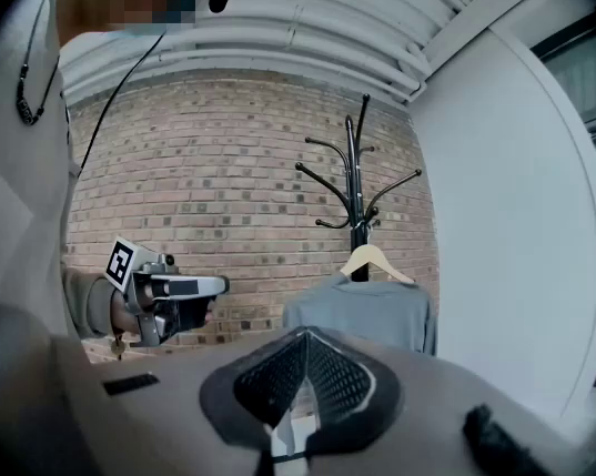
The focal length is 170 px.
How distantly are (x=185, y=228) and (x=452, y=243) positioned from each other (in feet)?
5.429

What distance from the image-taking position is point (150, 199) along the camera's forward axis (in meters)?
0.664

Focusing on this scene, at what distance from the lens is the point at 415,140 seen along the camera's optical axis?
1183mm

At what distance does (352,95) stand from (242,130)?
0.928m

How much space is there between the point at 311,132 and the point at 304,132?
1.65 inches

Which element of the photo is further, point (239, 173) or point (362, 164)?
point (362, 164)

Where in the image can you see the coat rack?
(355, 176)

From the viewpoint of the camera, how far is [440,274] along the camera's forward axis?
40.64 inches

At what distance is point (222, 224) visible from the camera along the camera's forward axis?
0.732 m

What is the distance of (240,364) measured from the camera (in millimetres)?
60

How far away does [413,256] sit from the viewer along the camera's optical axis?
0.979 metres

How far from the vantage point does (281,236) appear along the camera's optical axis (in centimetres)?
78.7

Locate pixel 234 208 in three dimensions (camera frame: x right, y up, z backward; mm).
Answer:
(-295, 141, -755)

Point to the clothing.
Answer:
(364, 312)

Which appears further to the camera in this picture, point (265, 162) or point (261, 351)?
point (265, 162)

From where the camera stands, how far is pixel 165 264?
0.779 feet

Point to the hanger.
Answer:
[366,253]

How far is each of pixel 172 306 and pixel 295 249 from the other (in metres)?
0.615

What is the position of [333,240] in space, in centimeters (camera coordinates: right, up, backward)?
(18.2, -1.1, -84.7)

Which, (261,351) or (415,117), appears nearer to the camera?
(261,351)
